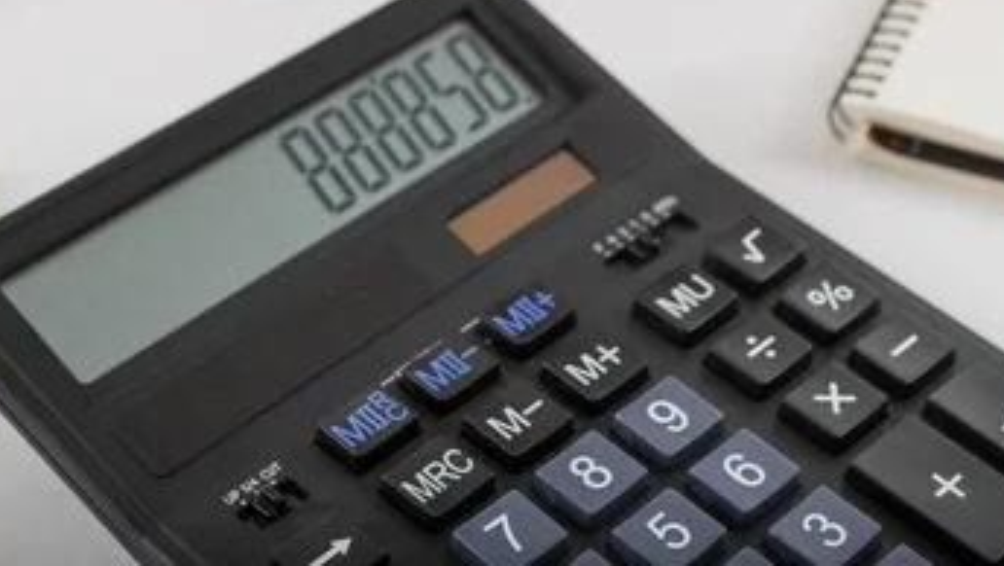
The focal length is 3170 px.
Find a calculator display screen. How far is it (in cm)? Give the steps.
Location: (267, 202)
Edge pixels: (39, 331), (506, 62)
Size in pixels = sqrt((506 - 39)^2 + (331 - 62)^2) = 539 px
True size: about 11.1 cm
Depth = focal length * true size / size in pixels = 3170 * 11.1 / 539 = 65.3 cm
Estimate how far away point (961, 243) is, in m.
0.685
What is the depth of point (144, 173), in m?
0.652
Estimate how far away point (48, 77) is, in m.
0.724
